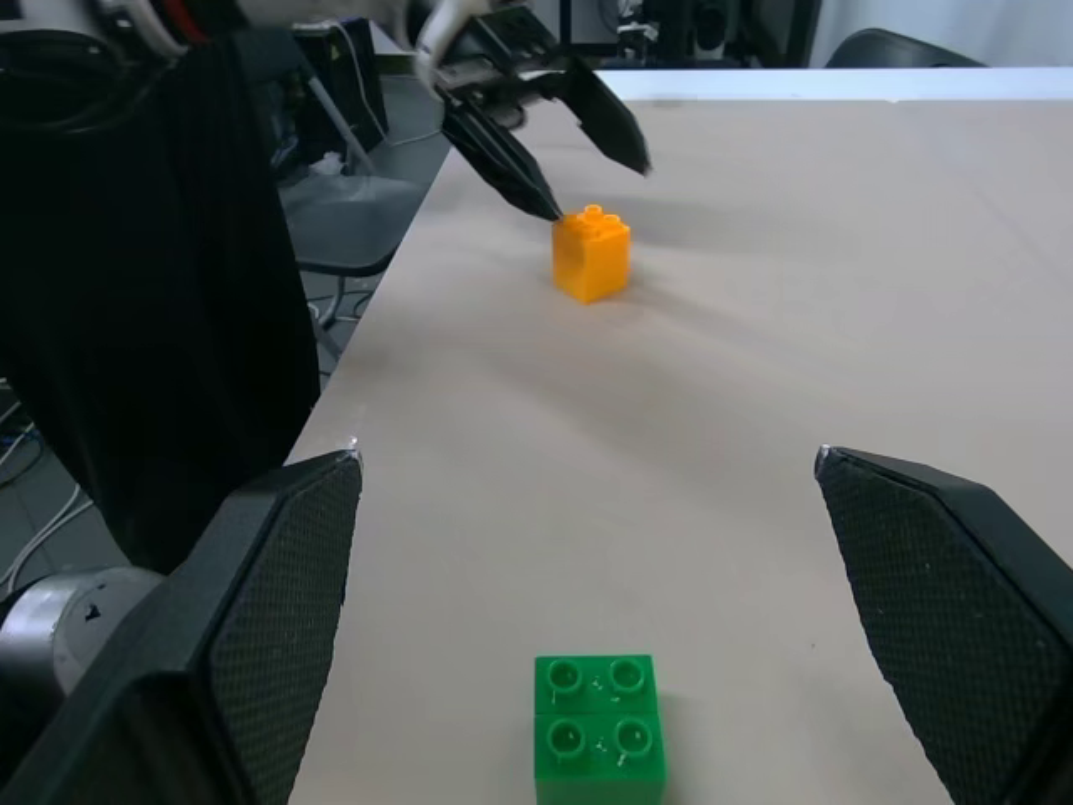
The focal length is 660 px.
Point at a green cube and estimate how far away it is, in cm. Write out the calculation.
Position in the image: (597, 728)
Edges: (533, 729), (663, 729)
Apparent size = 663 - 533 = 130 px
Real size ~ 3.1 cm
Distance = focal length * real size / apparent size = 660 * 3.1 / 130 = 15.7 cm
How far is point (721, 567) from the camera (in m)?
0.224
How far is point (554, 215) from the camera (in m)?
0.343
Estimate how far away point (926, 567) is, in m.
0.075
